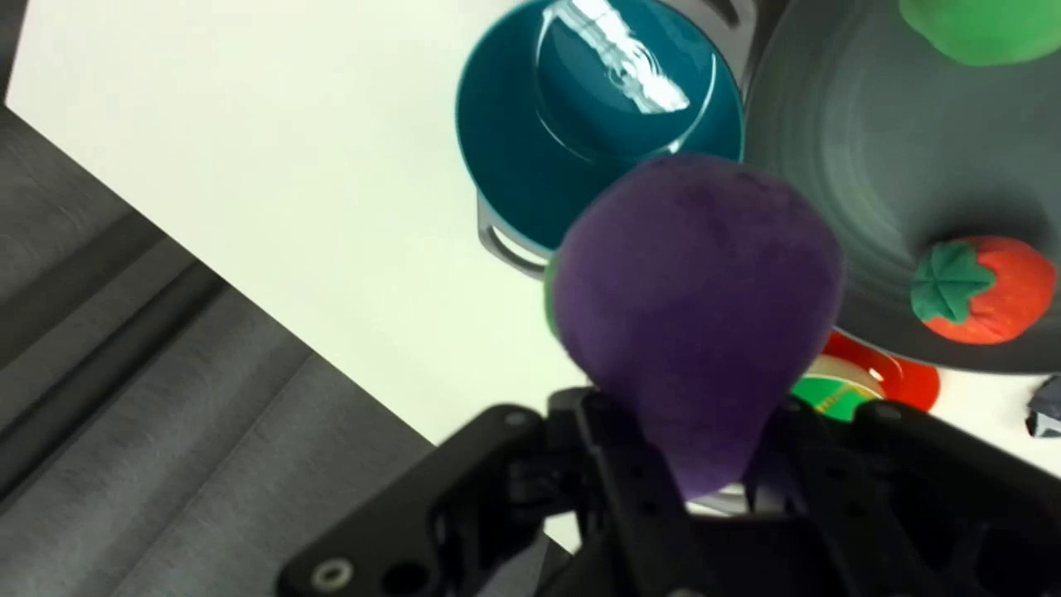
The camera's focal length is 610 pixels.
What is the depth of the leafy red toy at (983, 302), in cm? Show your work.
True span ≈ 5.0 cm
Opposite edges: (983, 236), (983, 343)
Span in pixels = 343 − 236 = 107 px
Distance = focal length × true span ÷ span in pixels = 610 × 5.0 ÷ 107 = 28.5 cm
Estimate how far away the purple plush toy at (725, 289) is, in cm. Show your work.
True span ≈ 5.6 cm
Opposite edges: (604, 391), (817, 214)
Span in pixels = √((817 − 604)² + (391 − 214)²) = 277 px
Distance = focal length × true span ÷ span in pixels = 610 × 5.6 ÷ 277 = 12.3 cm
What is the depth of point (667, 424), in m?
0.125
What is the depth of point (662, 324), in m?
0.120
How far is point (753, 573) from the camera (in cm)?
8.5
